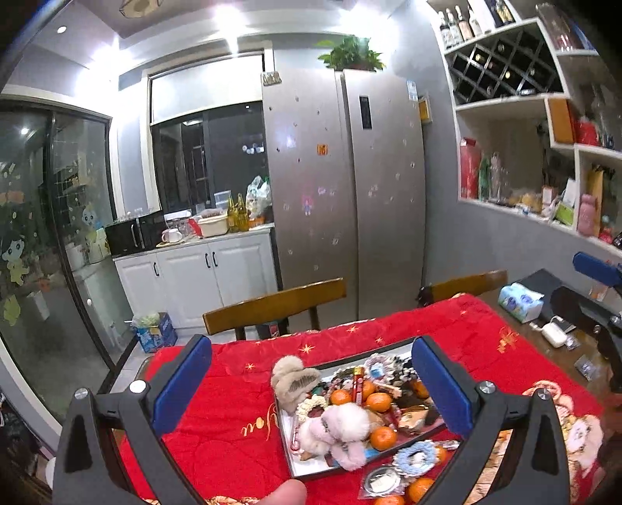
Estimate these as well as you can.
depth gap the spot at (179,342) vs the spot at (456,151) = 73 cm.
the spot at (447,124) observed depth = 96 cm.
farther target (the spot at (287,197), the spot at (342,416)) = The spot at (287,197).
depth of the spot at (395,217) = 127 cm.
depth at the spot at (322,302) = 82 cm.
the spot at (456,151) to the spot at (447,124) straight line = 17 cm.
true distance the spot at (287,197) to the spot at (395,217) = 61 cm.
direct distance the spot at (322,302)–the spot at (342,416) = 57 cm.
